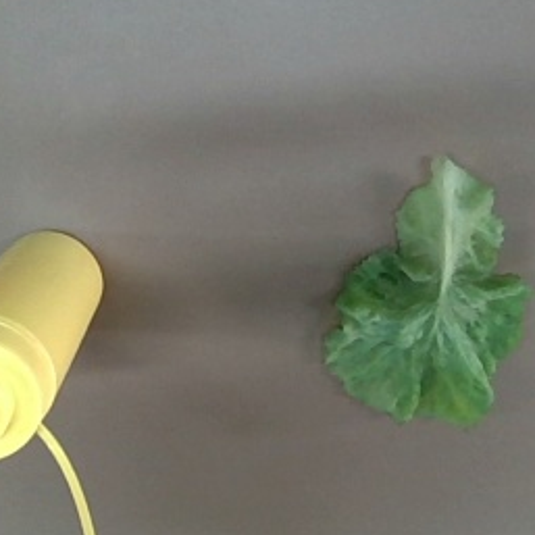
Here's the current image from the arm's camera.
Q1. Is the lettuce too wide for gripper fingers that max out at 2 inches? Format: JSON
A1. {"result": true}

Q2. Please say which way the lettuce must be moved horizontally for it to be centred in this photo. Format: JSON
A2. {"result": "left"}

